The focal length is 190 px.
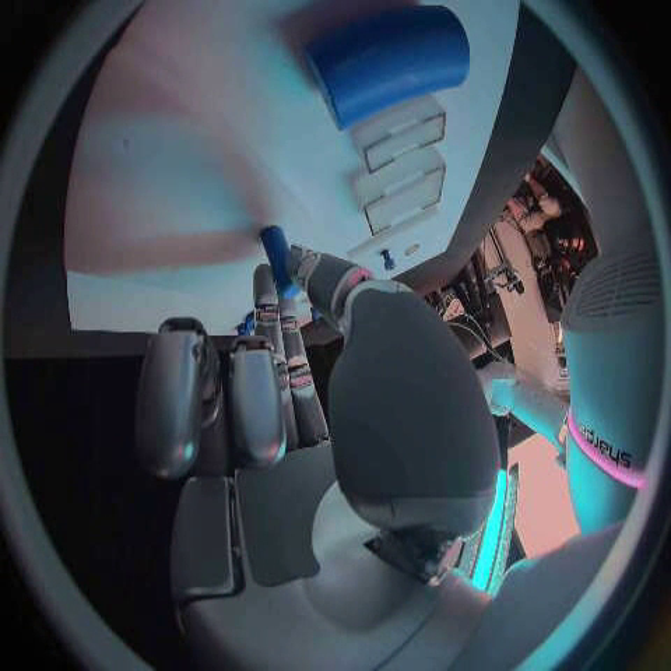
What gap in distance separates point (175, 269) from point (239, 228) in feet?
0.20

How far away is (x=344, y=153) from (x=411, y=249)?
176 millimetres

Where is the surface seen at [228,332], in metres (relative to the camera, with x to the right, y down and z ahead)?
(-0.159, -0.003, 0.266)

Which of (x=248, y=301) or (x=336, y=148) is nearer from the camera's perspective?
(x=336, y=148)

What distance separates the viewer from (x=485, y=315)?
0.53 m

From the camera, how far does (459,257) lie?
38.0cm

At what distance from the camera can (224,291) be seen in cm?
17.3

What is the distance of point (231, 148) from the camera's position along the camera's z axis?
67 millimetres

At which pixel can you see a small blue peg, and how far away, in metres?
(276,257), 0.120 metres

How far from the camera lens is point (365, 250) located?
0.20m

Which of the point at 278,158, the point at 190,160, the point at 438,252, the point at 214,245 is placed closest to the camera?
the point at 190,160

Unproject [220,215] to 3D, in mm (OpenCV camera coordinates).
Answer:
(-71, -61, 98)

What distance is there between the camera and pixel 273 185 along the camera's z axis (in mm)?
98

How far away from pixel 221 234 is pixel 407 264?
285 mm

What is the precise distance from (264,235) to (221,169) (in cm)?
5.2

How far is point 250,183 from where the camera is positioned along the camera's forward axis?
3.56 inches

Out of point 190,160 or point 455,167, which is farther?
point 455,167

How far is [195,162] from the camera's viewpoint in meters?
0.06
